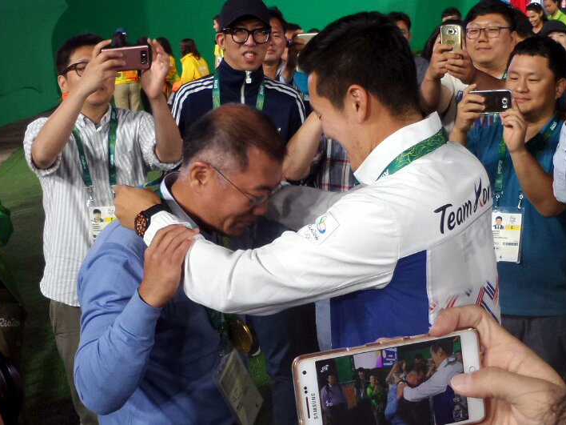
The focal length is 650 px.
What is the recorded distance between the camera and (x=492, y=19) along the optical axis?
338 cm

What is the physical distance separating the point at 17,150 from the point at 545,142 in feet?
32.4

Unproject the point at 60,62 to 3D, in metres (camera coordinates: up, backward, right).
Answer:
(0.66, -2.86, -0.98)

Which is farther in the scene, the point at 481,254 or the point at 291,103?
the point at 291,103

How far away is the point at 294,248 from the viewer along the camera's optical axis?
1389mm

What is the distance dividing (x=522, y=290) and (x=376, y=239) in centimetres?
153

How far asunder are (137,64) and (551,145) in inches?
66.7

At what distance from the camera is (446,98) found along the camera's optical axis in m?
2.97

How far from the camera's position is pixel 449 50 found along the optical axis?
266 centimetres

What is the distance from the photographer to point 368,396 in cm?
122

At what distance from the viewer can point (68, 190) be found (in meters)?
2.70

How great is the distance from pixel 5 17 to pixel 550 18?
8.92m

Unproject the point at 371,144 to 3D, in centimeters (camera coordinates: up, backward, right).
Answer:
(17, -158, 22)

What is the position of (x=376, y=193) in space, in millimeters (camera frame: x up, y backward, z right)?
(42, -1413, 205)

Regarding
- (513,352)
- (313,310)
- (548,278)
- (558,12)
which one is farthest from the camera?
(558,12)

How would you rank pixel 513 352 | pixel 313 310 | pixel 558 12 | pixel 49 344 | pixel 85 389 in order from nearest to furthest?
pixel 513 352
pixel 85 389
pixel 313 310
pixel 49 344
pixel 558 12

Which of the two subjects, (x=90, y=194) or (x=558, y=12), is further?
(x=558, y=12)

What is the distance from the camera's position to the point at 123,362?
4.39ft

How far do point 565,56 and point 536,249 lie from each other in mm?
870

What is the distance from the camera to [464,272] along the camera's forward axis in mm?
1551

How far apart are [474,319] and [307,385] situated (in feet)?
1.12

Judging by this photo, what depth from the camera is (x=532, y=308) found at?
8.69 ft

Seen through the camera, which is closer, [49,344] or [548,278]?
[548,278]
